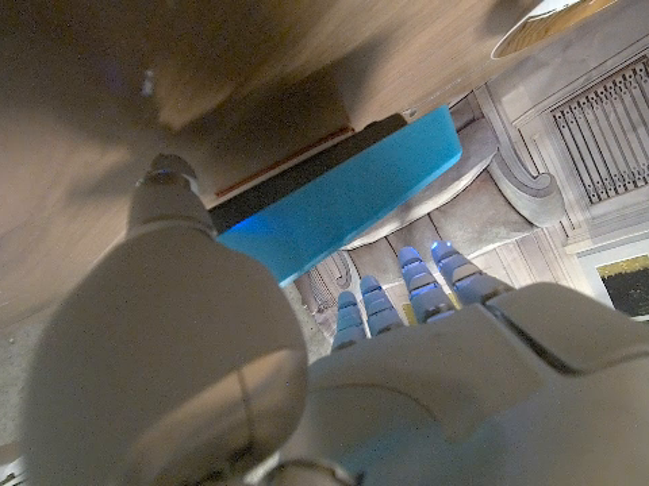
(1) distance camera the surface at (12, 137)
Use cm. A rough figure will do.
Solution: It's 9 cm away.
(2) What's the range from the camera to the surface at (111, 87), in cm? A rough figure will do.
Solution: Somewhere near 9 cm.
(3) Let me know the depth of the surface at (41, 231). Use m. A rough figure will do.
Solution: It's about 0.17 m away.
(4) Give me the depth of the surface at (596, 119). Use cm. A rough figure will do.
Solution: That's 51 cm.
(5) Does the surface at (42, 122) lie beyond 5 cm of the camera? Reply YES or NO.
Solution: YES
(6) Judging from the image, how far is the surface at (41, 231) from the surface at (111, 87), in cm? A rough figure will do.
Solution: The distance is about 13 cm.
